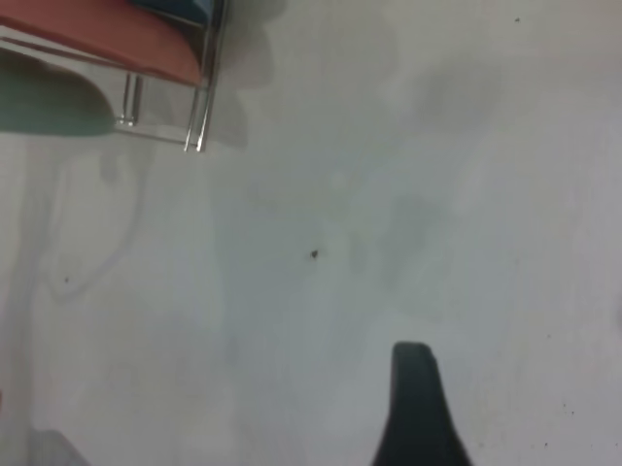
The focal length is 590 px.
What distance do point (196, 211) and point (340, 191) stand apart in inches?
4.73

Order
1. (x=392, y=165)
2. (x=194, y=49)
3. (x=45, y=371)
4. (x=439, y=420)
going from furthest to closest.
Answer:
(x=45, y=371) → (x=194, y=49) → (x=392, y=165) → (x=439, y=420)

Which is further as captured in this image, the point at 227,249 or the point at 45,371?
the point at 45,371

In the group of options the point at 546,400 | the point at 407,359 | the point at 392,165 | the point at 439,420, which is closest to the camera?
the point at 439,420

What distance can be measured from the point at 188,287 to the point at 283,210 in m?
0.101

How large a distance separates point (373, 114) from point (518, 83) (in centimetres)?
7.2

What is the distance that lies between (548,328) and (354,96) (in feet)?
0.474

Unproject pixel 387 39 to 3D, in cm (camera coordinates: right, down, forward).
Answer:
(3.9, -9.6, 28.7)

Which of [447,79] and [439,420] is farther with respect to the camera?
[447,79]

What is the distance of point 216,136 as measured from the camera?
0.372m

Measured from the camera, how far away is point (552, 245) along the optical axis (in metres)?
0.236

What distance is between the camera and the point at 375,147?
292mm

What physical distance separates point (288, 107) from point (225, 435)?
0.203m

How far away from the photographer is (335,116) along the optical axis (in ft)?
1.013

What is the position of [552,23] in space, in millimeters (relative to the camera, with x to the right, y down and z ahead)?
(97, -85, 236)

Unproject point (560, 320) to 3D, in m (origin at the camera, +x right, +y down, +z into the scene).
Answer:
(0.100, 0.033, 0.234)

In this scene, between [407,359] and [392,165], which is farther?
[392,165]

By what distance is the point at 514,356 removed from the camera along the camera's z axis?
246 mm

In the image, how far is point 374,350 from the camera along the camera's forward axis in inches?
11.53

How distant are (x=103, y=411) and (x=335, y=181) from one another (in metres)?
0.284

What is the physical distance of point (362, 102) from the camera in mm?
297

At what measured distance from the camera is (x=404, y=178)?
11.06 inches

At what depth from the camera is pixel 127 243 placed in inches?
17.36
